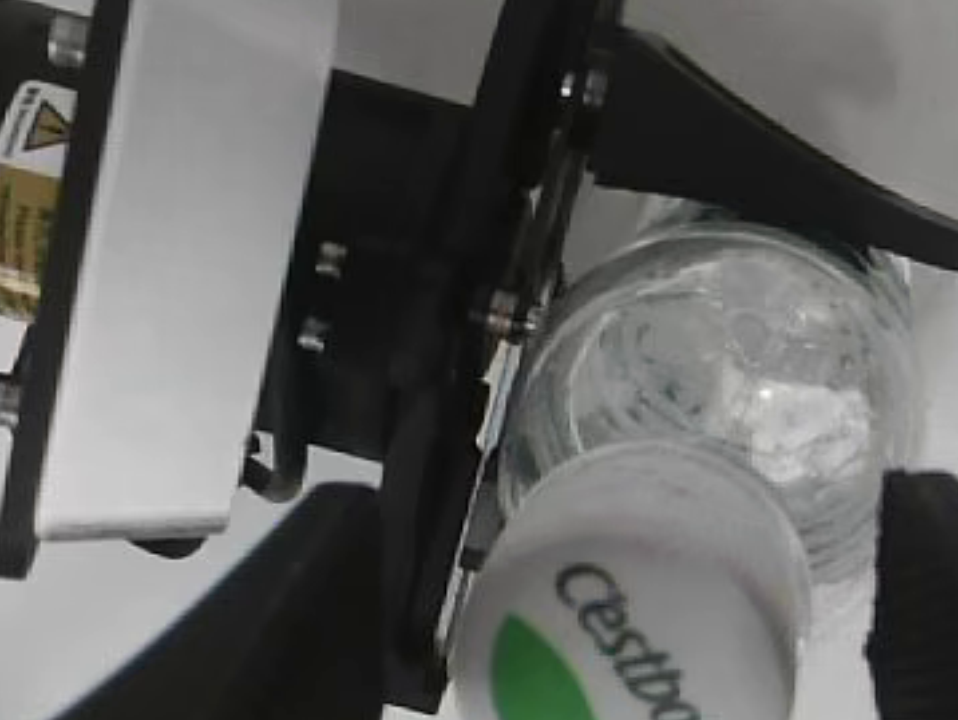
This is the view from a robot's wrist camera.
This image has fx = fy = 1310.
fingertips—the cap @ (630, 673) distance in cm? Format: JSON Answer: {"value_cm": 4.0}
